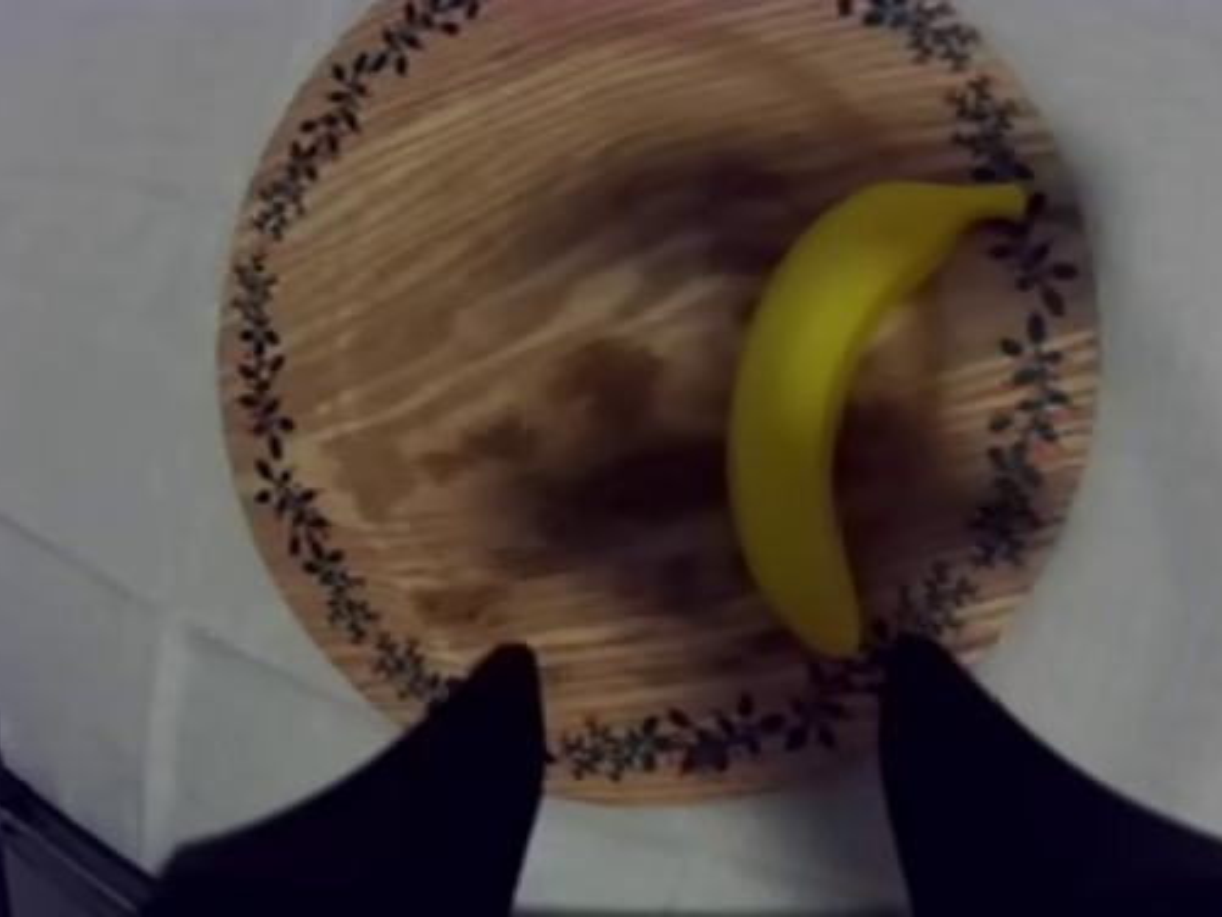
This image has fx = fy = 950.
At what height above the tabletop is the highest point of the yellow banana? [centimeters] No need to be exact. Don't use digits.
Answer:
four centimetres
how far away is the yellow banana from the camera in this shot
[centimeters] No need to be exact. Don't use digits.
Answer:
twenty-six centimetres
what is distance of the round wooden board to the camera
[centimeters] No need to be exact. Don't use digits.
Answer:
thirty centimetres
